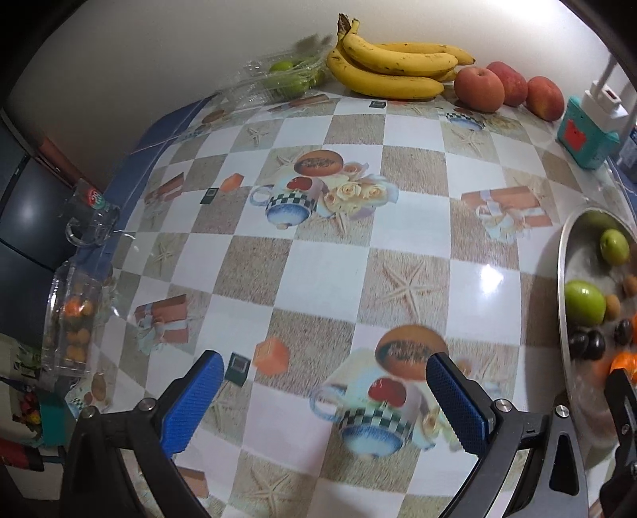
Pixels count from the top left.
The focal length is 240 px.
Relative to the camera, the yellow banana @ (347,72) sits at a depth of 24.7 cm.
